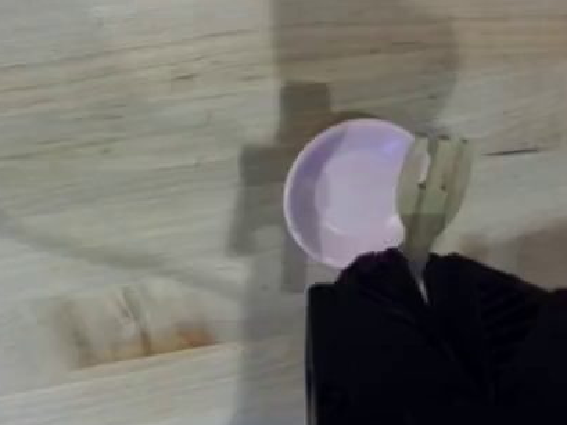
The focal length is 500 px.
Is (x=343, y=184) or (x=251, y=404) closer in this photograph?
(x=343, y=184)

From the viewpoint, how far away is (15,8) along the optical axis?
21.1 cm

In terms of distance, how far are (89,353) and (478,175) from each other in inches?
9.13

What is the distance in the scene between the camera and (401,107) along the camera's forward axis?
25.1cm

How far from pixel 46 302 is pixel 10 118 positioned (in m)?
0.093

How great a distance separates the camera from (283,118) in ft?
0.801

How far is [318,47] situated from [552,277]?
7.96 inches

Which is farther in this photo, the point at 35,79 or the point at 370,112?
the point at 370,112

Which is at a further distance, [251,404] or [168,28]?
[251,404]

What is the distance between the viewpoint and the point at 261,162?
9.86 inches

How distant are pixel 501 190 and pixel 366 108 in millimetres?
93

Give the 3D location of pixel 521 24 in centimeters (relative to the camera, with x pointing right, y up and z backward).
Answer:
(11.7, 9.2, -24.6)

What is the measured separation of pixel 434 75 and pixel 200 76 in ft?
0.371

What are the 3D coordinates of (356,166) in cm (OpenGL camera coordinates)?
(3.7, 2.3, -25.5)

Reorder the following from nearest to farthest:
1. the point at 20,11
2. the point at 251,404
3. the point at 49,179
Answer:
the point at 20,11, the point at 49,179, the point at 251,404

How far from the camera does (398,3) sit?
9.19 inches

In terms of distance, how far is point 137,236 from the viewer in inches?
10.01

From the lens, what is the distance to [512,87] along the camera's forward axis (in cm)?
25.7

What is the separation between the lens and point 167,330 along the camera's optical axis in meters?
0.276

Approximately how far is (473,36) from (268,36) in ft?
0.328

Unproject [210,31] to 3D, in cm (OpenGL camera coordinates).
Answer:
(-3.2, 8.0, -22.5)

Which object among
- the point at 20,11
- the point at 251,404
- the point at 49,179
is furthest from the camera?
the point at 251,404

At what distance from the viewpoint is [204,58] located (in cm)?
22.9
